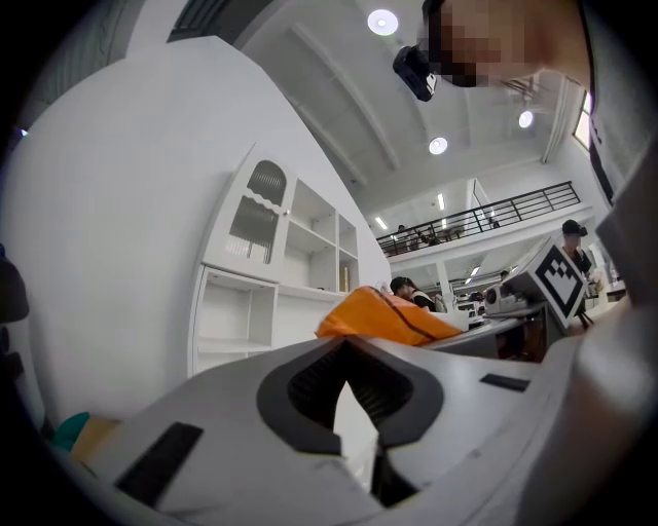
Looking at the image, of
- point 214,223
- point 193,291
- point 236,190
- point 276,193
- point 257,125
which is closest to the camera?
point 193,291

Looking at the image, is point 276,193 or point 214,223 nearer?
point 214,223

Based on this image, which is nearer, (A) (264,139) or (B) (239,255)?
(B) (239,255)

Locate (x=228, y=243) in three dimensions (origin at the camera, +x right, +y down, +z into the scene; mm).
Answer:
(-377, -62, 479)

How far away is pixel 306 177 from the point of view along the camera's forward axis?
4.468 ft

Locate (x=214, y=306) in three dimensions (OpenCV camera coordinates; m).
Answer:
(-0.533, 0.198, 0.563)

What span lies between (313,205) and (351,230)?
415 mm

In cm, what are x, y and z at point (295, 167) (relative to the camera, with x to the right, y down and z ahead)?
(-36.4, -85.0, 125.0)

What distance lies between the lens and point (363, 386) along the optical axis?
81 millimetres

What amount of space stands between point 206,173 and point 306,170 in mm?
978

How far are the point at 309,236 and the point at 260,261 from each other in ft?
1.284

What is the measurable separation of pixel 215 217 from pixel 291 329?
2.352 ft

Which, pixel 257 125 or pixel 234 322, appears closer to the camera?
pixel 234 322

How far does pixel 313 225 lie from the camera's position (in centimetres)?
120.0

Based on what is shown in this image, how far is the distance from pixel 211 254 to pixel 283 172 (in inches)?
24.48

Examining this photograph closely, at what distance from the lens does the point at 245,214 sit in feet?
1.822

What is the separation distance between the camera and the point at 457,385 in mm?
40

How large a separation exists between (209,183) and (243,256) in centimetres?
52.7

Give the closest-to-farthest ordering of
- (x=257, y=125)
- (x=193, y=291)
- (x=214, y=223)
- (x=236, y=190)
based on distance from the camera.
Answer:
(x=193, y=291), (x=214, y=223), (x=236, y=190), (x=257, y=125)

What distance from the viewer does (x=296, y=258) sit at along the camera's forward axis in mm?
1056

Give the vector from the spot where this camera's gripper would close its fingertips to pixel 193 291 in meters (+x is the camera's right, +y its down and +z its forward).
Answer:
(-0.423, 0.033, 0.245)

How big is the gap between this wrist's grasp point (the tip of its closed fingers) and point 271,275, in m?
0.555

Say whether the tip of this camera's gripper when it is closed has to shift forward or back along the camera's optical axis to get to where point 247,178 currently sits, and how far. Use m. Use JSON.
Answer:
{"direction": "forward", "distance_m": 0.481}

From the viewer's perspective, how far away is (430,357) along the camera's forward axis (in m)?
0.063

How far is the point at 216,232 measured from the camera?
1.465 ft

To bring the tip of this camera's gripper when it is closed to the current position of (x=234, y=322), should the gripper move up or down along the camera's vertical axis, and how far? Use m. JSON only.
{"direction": "down", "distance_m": 0.228}

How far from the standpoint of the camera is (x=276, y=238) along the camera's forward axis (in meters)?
0.657
